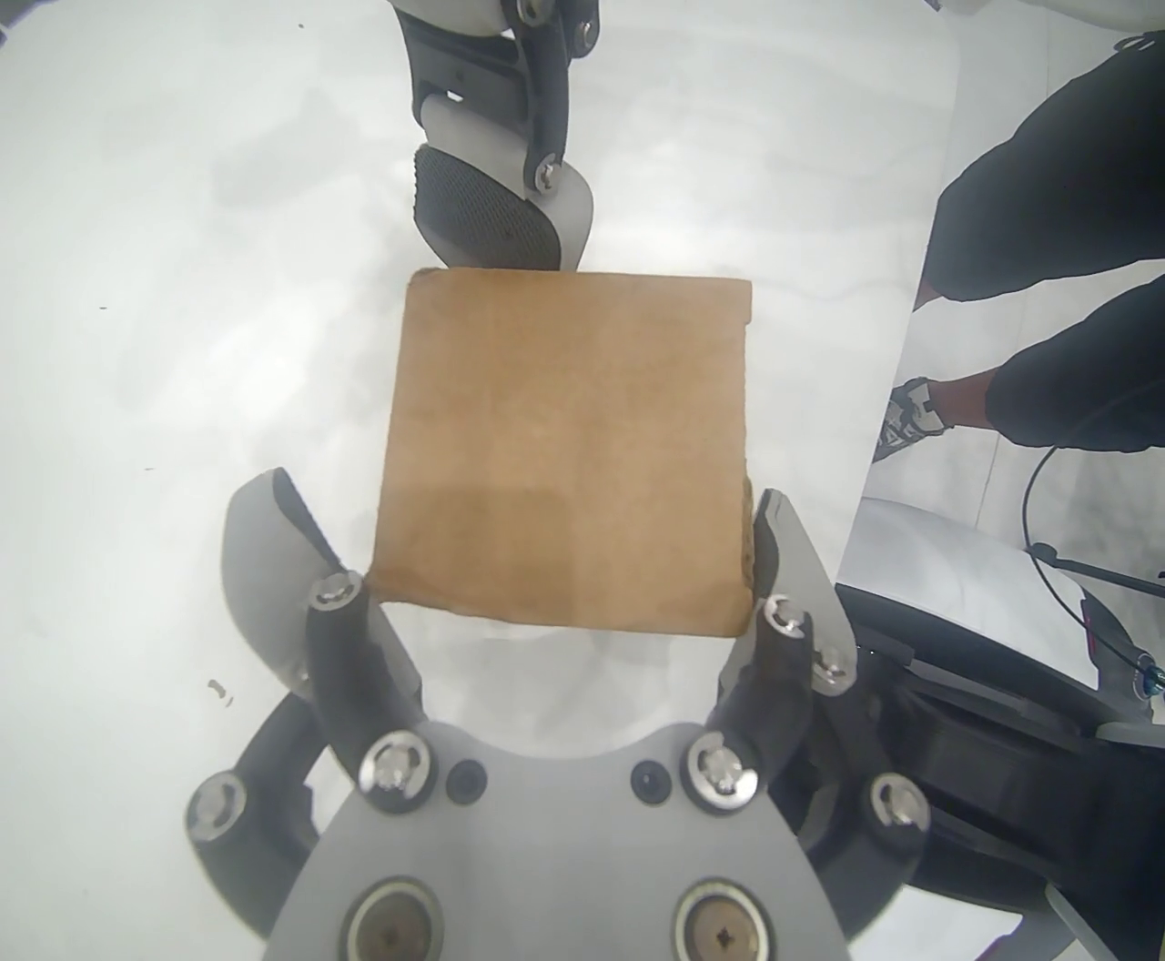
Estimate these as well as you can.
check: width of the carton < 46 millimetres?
Nope.
